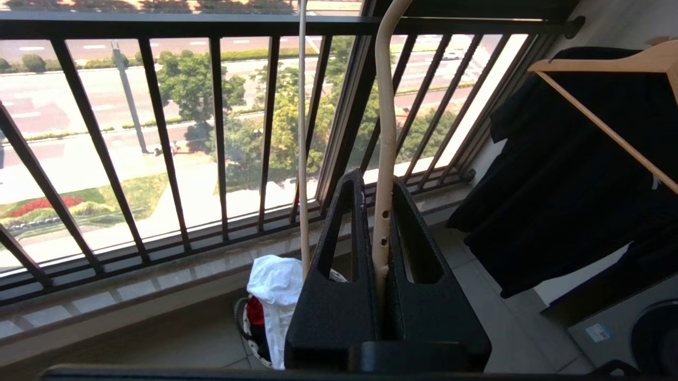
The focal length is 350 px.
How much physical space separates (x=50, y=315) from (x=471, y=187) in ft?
5.704

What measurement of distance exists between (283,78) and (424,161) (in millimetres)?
851

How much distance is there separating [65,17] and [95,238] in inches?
25.67

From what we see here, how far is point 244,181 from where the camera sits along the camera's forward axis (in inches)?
41.61

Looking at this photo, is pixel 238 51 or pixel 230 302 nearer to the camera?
pixel 238 51

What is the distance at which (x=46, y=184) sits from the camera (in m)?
0.742

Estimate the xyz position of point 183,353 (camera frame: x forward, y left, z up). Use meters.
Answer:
(1.248, 0.570, -0.580)

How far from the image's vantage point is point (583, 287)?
148.6 centimetres

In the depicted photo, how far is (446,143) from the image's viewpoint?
141.3 cm

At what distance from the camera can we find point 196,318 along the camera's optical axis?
1.329 meters

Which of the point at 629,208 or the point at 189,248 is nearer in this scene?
the point at 629,208

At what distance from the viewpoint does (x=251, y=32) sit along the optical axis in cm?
65.6

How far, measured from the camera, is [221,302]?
138.4 centimetres

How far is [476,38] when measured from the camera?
1034mm

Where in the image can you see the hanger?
[390, 106]

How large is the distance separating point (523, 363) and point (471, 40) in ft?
4.498

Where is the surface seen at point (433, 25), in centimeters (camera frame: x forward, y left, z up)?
(84.7, -23.1, 42.0)

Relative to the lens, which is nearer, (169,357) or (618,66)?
(618,66)
